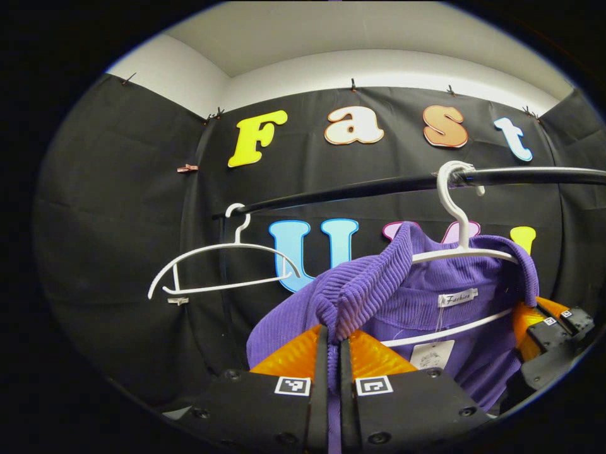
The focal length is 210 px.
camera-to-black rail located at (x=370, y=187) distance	21 cm.
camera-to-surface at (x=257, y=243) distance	79 cm.
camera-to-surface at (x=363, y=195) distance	22 cm.
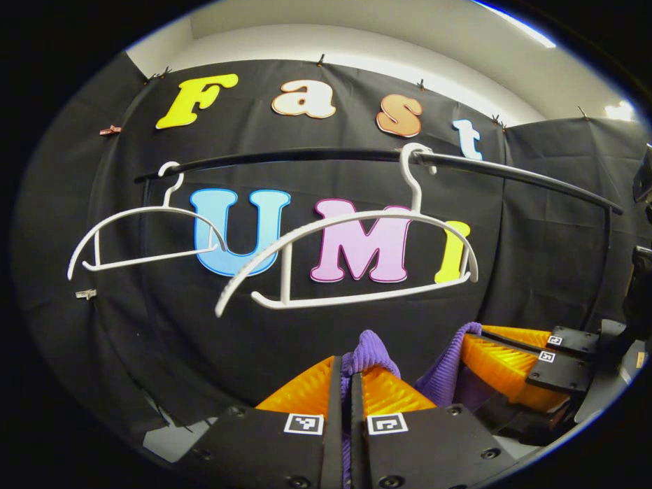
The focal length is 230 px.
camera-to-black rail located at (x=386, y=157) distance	23 cm.
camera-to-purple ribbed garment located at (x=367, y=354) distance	12 cm.
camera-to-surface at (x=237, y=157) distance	27 cm.
